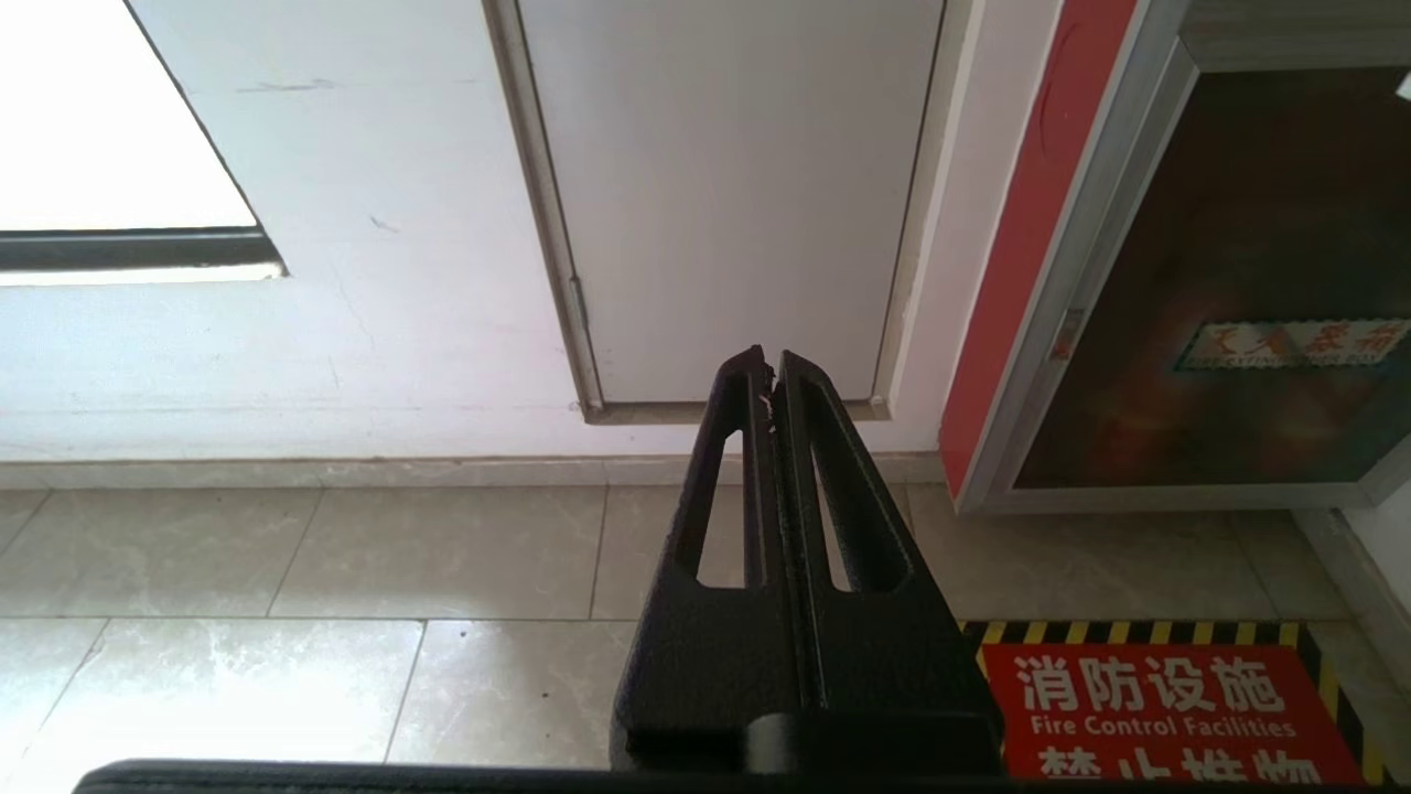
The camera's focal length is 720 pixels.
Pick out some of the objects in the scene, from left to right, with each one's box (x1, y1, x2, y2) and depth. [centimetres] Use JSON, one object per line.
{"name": "window", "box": [0, 0, 284, 285], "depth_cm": 107.5}
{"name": "white door", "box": [520, 0, 941, 403], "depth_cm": 100.9}
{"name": "red floor sign", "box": [982, 644, 1364, 784], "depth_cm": 112.4}

